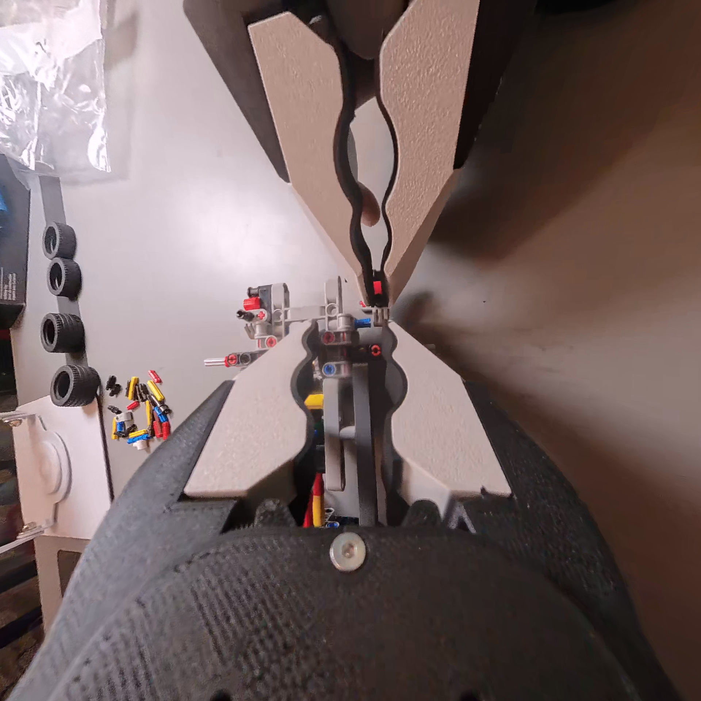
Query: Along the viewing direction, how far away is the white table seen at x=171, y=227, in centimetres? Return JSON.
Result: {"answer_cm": 26.3}
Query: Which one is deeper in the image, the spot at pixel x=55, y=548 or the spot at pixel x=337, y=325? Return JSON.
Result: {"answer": "spot at pixel x=55, y=548"}
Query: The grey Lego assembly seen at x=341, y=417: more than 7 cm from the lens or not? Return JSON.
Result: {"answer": true}
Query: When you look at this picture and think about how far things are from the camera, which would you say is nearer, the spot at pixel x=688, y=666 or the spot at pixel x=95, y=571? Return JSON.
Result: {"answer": "spot at pixel x=95, y=571"}
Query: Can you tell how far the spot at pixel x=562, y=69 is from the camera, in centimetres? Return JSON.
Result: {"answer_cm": 13.9}
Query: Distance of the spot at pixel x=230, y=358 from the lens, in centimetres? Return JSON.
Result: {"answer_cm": 16.5}
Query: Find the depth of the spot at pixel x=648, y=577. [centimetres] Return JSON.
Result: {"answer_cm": 12.8}
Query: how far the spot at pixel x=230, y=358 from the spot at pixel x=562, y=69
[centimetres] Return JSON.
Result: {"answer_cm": 21.8}
